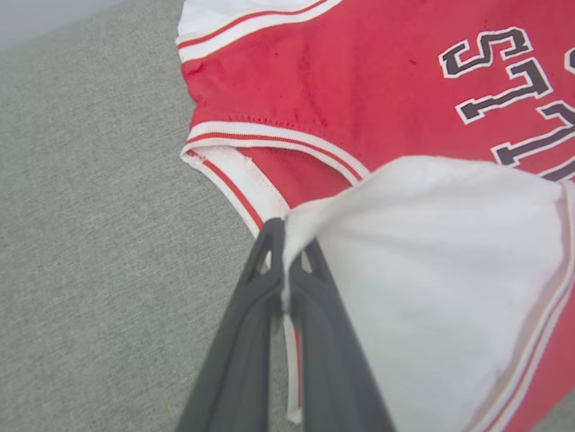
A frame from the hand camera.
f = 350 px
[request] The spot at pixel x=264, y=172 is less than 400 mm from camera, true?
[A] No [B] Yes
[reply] B
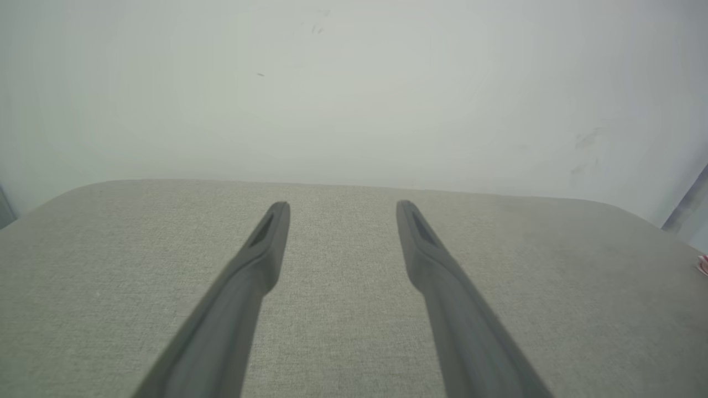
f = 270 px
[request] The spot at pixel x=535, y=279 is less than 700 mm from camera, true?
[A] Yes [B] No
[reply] A
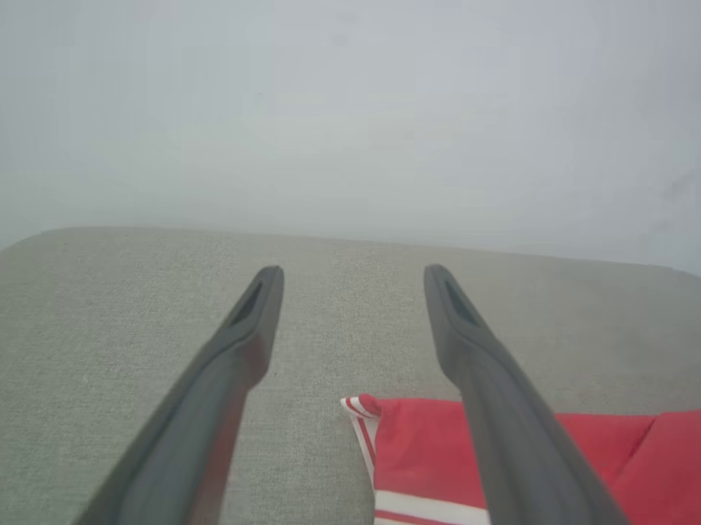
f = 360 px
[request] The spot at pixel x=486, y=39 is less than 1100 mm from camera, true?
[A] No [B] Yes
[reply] B
